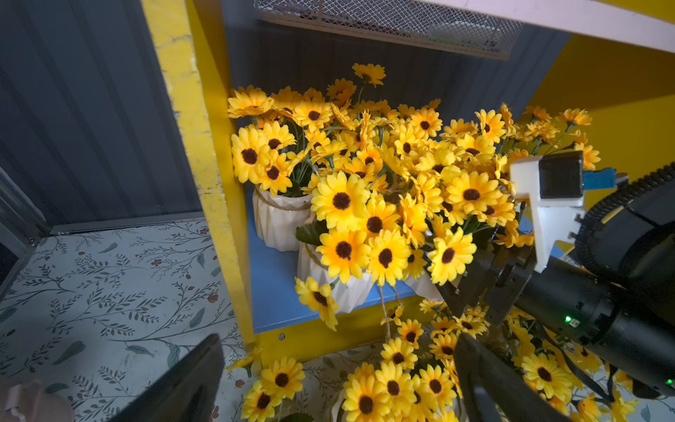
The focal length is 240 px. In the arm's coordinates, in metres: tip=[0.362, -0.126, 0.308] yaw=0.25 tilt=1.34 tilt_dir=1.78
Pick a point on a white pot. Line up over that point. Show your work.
White pot: at (424, 287)
Going straight down, the gripper lands: below the image
Offset right in the image ~ 0.124 m
Offset up in the image ~ 0.118 m
Image right, in the arm's axes = (cos(yaw), sin(yaw)) = (cos(0.25), sin(0.25)) = (0.969, 0.247)
Image up, in the arm's axes = (-sin(yaw), cos(yaw)) = (-0.247, 0.969)
Move = offset right * image right + offset up * image up = 0.124 * (0.969, 0.247) + 0.118 * (-0.247, 0.969) = (0.091, 0.145) m
Target = tip + move = (0.362, -0.126) + (0.091, 0.145) = (0.453, 0.019) m
Length of the move = sqrt(0.091**2 + 0.145**2) = 0.171 m
Lined up to begin with (within 0.02 m)? 0.171 >= 0.02, so no
